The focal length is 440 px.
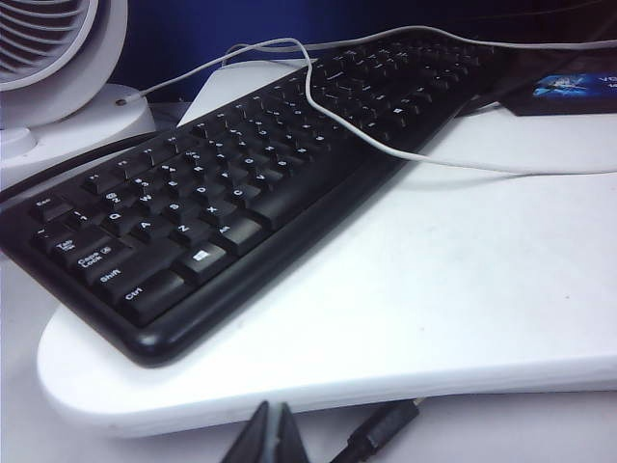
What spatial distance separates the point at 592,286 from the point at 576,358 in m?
0.041

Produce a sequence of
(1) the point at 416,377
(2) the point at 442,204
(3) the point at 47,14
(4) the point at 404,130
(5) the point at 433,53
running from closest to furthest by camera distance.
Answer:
(1) the point at 416,377 < (2) the point at 442,204 < (4) the point at 404,130 < (3) the point at 47,14 < (5) the point at 433,53

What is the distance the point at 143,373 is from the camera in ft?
0.589

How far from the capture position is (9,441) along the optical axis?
202 millimetres

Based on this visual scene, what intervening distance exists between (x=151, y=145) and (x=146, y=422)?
0.585 feet

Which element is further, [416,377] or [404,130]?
[404,130]

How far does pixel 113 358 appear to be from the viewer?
186 mm

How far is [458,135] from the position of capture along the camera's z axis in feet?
1.091

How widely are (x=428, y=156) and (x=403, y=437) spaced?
0.635 ft

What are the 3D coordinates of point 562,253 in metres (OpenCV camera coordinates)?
(0.122, 0.010, 0.218)

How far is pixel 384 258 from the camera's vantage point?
0.737 feet

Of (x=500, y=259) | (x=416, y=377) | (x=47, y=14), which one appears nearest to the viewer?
(x=416, y=377)

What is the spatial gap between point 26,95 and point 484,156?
1.322 ft

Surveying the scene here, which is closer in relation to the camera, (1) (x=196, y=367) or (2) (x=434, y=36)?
(1) (x=196, y=367)

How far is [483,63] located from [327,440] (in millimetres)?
358

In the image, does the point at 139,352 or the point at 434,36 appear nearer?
the point at 139,352

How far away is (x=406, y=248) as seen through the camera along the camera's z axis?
0.754 ft

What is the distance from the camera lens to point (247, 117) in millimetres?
316

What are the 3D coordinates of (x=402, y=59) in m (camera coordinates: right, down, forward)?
(0.078, -0.158, 0.402)

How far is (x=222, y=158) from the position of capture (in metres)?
0.263

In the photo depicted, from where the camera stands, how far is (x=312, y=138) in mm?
281

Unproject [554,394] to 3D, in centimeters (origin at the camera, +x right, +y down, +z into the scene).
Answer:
(10.4, 7.0, 19.1)

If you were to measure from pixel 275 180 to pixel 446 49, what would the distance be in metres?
0.278
